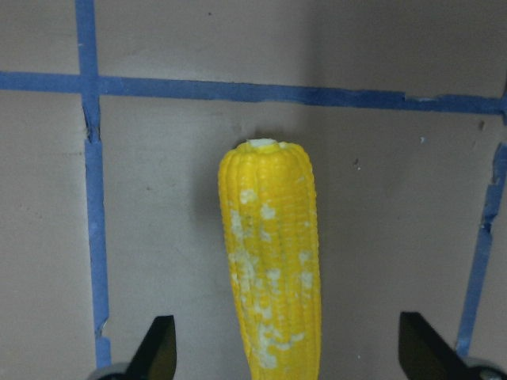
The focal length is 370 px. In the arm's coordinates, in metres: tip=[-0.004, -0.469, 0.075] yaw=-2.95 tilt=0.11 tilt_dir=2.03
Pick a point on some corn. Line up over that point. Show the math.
Corn: at (266, 188)
Going straight down, the gripper lands at: (279, 297)
Error right in the picture ≈ -0.004 m
Error up in the picture ≈ 0.056 m
Picture right, in the arm's axes = (cos(yaw), sin(yaw)) = (cos(-2.95), sin(-2.95)) = (-0.982, -0.190)
Picture up, in the arm's axes = (-sin(yaw), cos(yaw)) = (0.190, -0.982)
Move = error right * picture right + error up * picture up = -0.004 * (-0.982, -0.190) + 0.056 * (0.190, -0.982) = (0.015, -0.054) m
Goal = tip + move = (-0.004, -0.469) + (0.015, -0.054) = (0.011, -0.523) m
Distance to move = sqrt(0.015^2 + (-0.054)^2) = 0.056 m
Lined up to begin with (within 0.02 m)? 0.056 >= 0.02, so no
